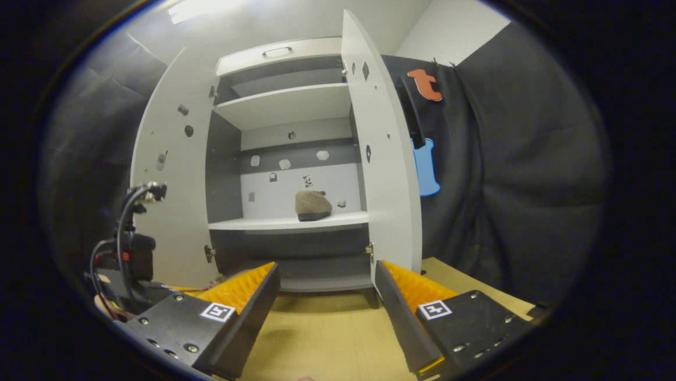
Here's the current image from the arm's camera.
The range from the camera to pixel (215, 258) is 448 millimetres.
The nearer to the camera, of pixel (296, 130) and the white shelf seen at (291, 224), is the white shelf seen at (291, 224).
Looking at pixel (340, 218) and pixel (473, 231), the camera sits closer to pixel (340, 218).
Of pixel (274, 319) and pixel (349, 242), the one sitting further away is pixel (349, 242).
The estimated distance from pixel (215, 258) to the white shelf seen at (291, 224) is 286 millimetres.
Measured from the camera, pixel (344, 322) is 383 millimetres away.
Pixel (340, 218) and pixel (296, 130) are 506 millimetres apart.
